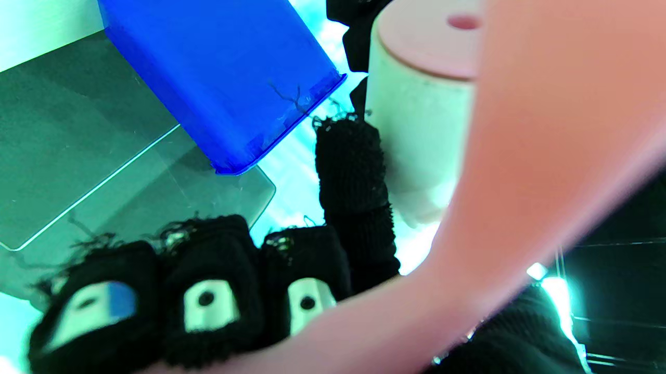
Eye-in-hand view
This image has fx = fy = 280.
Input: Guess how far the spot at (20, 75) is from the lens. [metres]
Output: approx. 0.369 m
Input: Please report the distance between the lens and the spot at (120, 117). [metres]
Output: approx. 0.436 m
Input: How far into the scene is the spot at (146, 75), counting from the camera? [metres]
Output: approx. 0.395 m
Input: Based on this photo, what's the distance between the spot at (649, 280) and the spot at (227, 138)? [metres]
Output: approx. 3.904 m
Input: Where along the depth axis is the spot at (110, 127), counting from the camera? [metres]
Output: approx. 0.424 m
